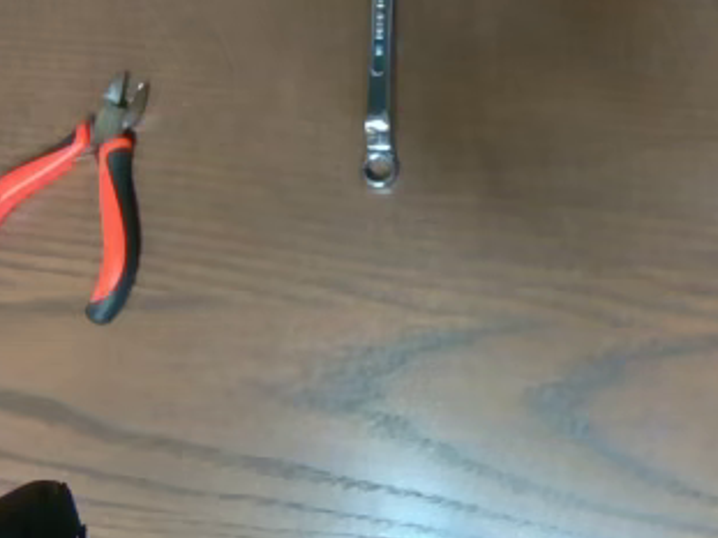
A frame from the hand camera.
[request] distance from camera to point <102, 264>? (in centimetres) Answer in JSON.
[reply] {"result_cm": 35.2}
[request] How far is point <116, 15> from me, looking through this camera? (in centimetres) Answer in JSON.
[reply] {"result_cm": 35.7}
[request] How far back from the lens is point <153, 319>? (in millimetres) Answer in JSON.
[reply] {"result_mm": 348}
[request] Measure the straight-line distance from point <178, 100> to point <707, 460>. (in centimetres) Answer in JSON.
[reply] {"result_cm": 28.1}
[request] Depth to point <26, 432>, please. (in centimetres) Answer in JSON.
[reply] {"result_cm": 35.6}
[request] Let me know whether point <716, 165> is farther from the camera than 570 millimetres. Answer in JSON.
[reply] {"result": false}
